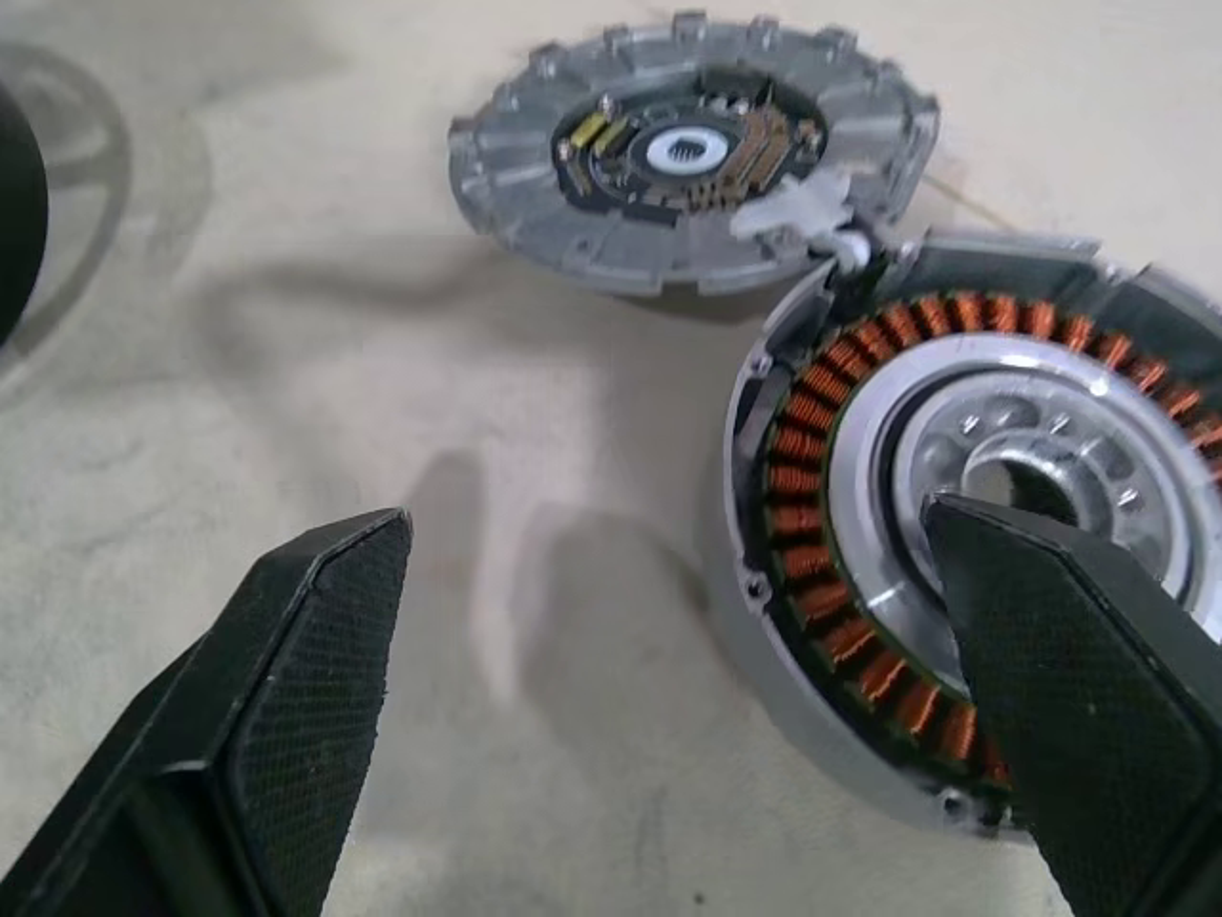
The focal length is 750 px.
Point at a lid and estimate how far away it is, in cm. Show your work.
Pixel: (688, 155)
Edges: (451, 154), (928, 154)
Apparent size = 928 − 451 = 477 px
True size ≈ 10.4 cm
Depth = focal length × true size / apparent size = 750 × 10.4 / 477 = 16.4 cm
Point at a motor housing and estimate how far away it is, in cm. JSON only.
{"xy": [863, 501], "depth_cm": 11.6}
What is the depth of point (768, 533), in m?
0.116
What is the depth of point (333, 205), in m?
0.179
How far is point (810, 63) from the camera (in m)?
0.170
